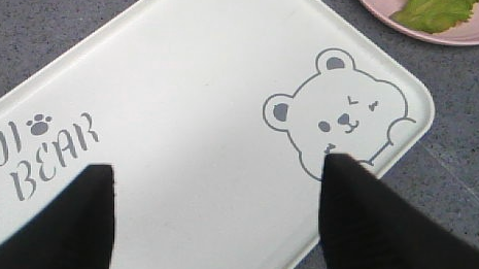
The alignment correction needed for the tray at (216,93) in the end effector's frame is 0.4 in to the right and 4.5 in down.
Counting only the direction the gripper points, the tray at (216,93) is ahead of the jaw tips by 11.9 in.
